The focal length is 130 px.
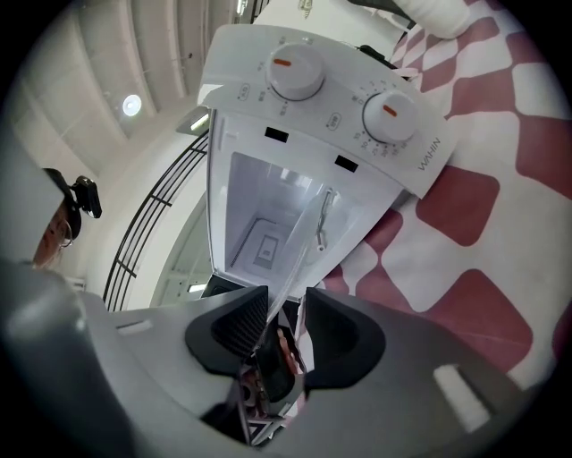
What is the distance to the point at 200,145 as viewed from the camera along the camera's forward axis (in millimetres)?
2916

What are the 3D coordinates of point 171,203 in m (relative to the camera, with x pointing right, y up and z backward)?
(-2.429, 0.468, -2.341)

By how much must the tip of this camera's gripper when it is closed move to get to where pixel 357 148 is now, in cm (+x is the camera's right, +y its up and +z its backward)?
(6.2, 11.3, 1.6)

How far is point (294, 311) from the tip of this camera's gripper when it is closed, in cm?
25.1

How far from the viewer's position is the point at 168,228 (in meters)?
2.081

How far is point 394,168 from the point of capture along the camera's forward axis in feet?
0.304

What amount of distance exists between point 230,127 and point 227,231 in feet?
0.534

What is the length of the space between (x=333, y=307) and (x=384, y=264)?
12.2cm

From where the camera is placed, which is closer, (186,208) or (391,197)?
(391,197)

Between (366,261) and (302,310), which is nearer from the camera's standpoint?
(366,261)

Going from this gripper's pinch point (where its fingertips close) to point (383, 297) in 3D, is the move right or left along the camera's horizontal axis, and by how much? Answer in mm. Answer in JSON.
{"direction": "right", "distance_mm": 125}

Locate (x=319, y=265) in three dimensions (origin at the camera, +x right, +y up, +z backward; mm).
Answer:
(62, -73, -242)

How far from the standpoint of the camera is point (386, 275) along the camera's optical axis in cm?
14.0

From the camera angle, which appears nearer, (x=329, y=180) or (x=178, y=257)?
(x=329, y=180)

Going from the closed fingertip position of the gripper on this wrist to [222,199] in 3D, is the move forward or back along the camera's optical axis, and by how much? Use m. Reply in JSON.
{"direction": "forward", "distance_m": 0.071}

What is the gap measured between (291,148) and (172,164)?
3917 millimetres

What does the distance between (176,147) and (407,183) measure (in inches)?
177.83

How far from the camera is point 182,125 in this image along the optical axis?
293.1 centimetres

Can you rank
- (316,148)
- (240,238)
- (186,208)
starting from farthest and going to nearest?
(186,208) → (240,238) → (316,148)

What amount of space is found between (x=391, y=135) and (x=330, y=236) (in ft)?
0.626

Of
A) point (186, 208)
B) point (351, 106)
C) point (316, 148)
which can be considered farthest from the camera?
point (186, 208)

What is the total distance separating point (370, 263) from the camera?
0.174 meters

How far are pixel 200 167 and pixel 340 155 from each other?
331.1 cm

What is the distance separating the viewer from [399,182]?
101 mm

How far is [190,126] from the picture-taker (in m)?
3.069

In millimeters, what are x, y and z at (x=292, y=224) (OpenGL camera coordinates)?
(24, 6, -501)

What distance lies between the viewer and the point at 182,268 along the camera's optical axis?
258.9cm
